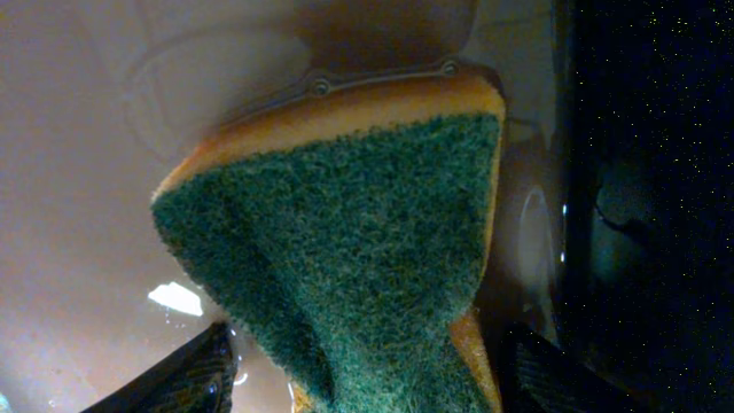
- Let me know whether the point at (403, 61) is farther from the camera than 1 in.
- Yes
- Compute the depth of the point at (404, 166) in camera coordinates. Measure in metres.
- Maybe 0.072 m.
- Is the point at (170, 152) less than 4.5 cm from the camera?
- No
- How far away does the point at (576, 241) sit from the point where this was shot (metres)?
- I'd estimate 0.080 m.
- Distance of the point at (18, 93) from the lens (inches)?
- Roughly 2.9 in.
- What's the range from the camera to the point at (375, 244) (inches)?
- Roughly 3.1 in.
